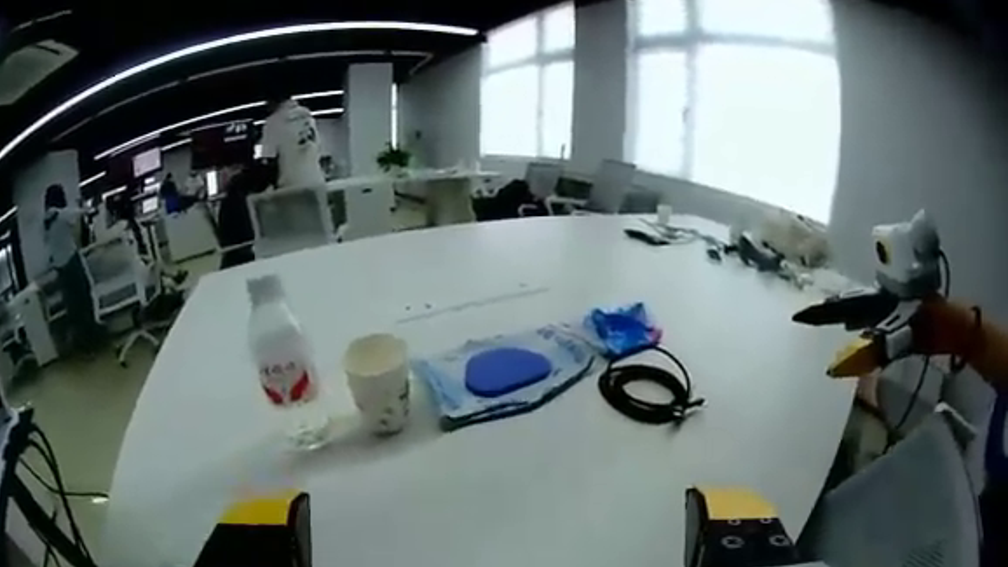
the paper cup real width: 5.6 cm
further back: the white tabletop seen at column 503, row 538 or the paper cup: The paper cup
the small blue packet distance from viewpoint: 52.9 cm
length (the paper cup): 9.9 cm
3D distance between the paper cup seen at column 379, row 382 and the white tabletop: 16.7 cm
